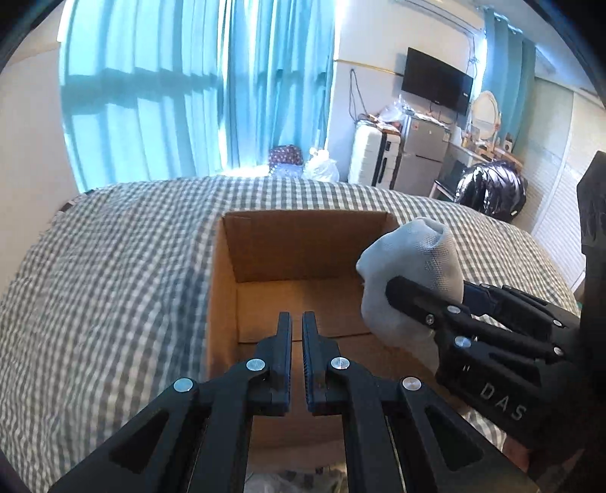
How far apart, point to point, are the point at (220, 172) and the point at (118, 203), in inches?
67.4 inches
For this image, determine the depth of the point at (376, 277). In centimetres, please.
14.3 centimetres
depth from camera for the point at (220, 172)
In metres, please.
1.957 metres
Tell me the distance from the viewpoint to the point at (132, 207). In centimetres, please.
39.8 centimetres
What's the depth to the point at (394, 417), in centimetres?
6.1 centimetres
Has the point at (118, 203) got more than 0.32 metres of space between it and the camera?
yes
